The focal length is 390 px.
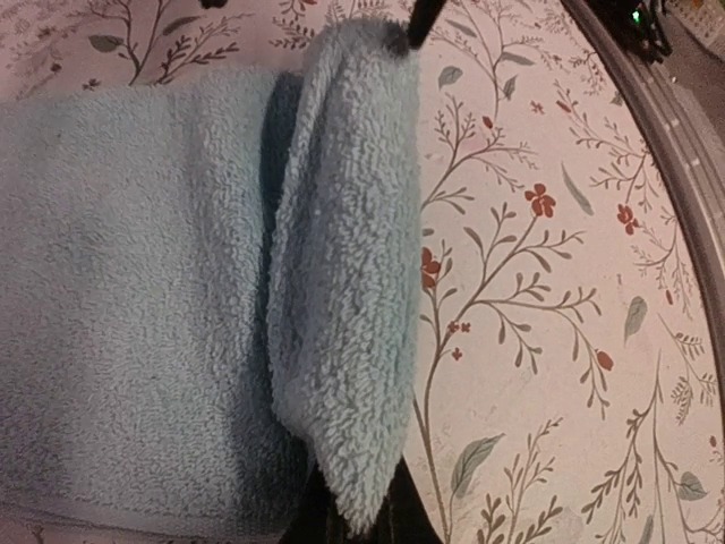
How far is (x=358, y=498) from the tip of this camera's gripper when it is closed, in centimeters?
3.1

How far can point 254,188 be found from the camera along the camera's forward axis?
0.11 metres

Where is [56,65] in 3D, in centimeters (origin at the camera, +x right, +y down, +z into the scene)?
(-16.6, -11.0, 14.6)

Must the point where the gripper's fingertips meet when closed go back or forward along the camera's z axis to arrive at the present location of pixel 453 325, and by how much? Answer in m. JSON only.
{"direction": "forward", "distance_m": 0.039}

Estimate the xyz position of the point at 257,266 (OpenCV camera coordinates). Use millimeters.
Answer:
(-28, 0, 103)

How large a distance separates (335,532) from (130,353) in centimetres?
7.2

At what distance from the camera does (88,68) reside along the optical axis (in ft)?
0.49

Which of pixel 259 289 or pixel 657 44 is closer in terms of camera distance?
pixel 259 289

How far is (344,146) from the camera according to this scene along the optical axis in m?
0.09

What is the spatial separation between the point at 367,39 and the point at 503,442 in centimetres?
14.1

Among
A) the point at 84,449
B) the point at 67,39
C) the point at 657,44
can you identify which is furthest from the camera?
the point at 657,44

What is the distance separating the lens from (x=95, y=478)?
0.08m

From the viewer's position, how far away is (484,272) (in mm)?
143

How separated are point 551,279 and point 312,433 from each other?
12.2 centimetres

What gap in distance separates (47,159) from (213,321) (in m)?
0.09

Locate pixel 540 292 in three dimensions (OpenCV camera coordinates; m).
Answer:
(0.074, 0.011, 0.145)

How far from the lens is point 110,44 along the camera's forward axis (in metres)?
0.16

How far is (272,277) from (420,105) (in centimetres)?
12.0

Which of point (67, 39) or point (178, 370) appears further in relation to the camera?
point (67, 39)

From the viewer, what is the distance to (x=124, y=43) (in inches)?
6.25

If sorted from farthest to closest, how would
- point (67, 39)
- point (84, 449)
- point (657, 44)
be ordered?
point (657, 44) > point (67, 39) > point (84, 449)

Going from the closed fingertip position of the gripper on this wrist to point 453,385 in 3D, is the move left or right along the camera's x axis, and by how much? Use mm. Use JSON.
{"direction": "right", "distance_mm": 32}

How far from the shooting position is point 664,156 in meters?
0.21

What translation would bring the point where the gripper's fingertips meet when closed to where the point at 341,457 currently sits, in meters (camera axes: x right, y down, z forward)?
(-0.004, -0.016, -0.027)

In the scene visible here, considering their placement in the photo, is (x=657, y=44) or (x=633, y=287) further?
(x=657, y=44)

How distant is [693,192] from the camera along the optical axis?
208 mm

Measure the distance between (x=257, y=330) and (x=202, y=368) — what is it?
0.061 ft
